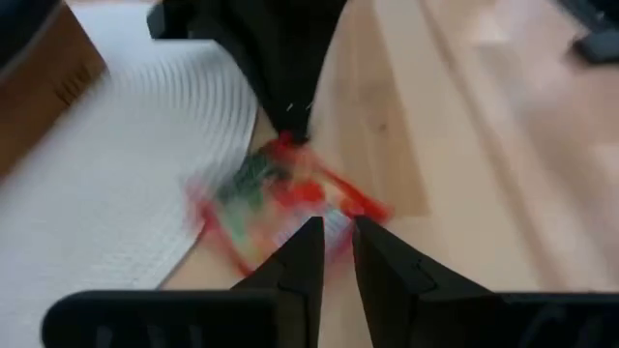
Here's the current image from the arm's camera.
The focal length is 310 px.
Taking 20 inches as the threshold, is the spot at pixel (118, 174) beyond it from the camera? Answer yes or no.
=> no
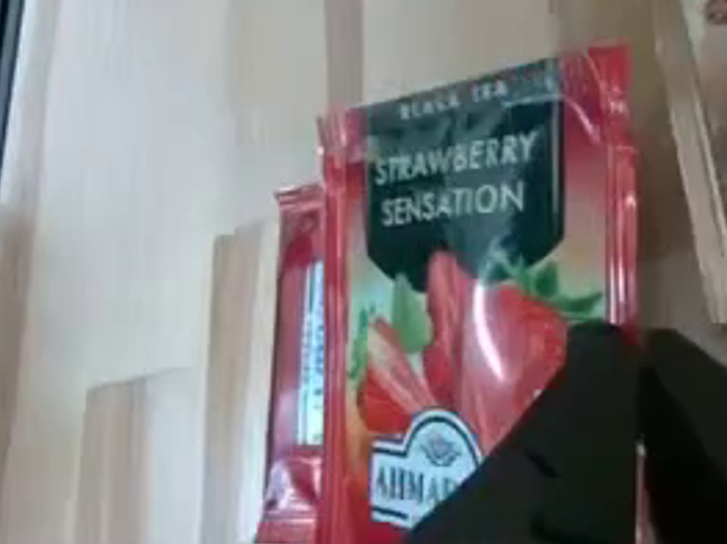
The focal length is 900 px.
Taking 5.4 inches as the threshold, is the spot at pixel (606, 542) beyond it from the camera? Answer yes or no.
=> no
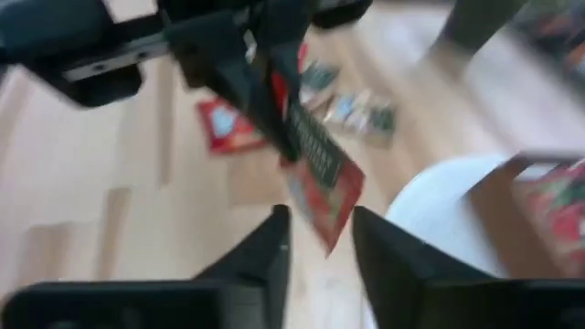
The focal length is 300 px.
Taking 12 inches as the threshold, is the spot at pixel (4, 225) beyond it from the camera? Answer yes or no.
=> no
